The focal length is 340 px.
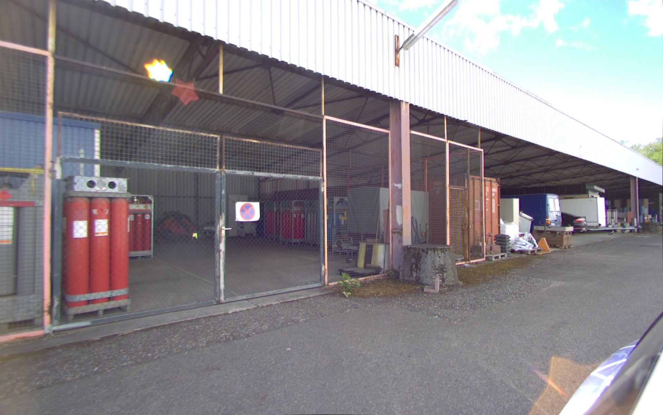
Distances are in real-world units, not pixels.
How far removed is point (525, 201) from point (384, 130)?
41.7 ft

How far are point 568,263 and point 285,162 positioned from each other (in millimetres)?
15182

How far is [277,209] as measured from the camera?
17.8 meters

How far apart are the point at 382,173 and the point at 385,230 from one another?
4.32 ft

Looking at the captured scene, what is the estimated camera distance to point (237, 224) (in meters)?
19.0

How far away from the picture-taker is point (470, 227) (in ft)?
35.7

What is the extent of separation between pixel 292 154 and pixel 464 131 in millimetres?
8784

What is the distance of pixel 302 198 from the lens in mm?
18044

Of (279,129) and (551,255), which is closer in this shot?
(551,255)

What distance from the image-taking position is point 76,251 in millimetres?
4450

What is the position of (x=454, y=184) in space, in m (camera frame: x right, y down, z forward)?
(4.17, -0.60, 11.19)

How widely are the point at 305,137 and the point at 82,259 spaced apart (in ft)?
40.9

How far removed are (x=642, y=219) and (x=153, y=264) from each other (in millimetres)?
34432

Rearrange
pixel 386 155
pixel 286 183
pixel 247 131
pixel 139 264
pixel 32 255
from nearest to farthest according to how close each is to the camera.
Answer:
pixel 32 255, pixel 386 155, pixel 139 264, pixel 247 131, pixel 286 183

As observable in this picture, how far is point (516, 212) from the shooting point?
14.2m

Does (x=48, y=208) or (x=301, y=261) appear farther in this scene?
(x=301, y=261)

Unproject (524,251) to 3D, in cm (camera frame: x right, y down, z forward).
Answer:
(689, 161, 1199)

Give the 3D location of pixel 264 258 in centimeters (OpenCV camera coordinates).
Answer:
(-191, 161, 1041)

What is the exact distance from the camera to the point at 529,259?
33.3 ft

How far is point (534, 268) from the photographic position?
8.89 meters

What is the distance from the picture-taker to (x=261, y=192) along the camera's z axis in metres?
21.4

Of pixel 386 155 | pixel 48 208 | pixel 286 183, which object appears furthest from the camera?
pixel 286 183

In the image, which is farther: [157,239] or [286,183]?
[286,183]
